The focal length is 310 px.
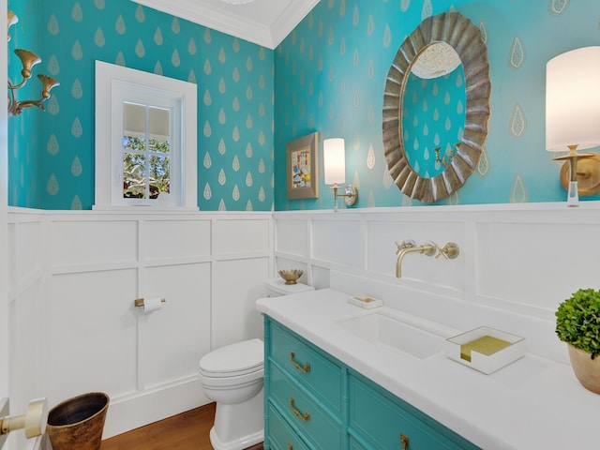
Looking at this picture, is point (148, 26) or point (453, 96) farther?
point (148, 26)

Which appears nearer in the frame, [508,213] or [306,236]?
[508,213]

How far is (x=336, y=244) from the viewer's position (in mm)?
1904

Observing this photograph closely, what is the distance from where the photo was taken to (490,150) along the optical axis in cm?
116

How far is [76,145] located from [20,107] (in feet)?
2.46

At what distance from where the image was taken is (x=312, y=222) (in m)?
2.11

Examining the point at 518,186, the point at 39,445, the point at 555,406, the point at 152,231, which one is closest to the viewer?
the point at 555,406

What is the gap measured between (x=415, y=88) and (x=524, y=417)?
130 cm

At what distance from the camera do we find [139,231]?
6.70 ft

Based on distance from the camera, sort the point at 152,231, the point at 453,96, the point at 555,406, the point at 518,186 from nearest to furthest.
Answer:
the point at 555,406, the point at 518,186, the point at 453,96, the point at 152,231

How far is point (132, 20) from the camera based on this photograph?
6.75 ft

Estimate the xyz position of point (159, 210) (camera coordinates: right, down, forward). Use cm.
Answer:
(-95, -10, 211)

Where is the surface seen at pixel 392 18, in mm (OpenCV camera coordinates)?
(460, -1030, 1544)

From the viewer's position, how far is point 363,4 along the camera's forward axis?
1718 mm

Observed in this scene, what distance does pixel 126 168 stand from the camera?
212 centimetres

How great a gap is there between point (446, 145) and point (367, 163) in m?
0.48

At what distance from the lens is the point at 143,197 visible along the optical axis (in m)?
2.20

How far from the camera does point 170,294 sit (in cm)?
215

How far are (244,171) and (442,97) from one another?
1582 millimetres

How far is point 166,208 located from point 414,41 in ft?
5.79

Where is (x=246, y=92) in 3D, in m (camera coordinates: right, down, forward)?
(-0.44, -1.07, 2.50)

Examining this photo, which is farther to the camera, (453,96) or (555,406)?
(453,96)

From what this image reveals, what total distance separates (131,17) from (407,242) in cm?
226
